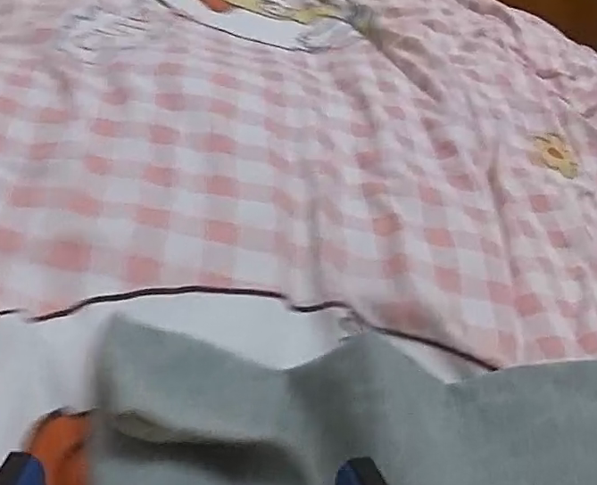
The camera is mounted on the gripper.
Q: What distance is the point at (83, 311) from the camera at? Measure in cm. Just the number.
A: 23.2
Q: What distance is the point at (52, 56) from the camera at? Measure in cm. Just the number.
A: 35.9
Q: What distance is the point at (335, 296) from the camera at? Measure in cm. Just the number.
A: 28.0
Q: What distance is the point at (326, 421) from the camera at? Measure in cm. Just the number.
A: 20.3
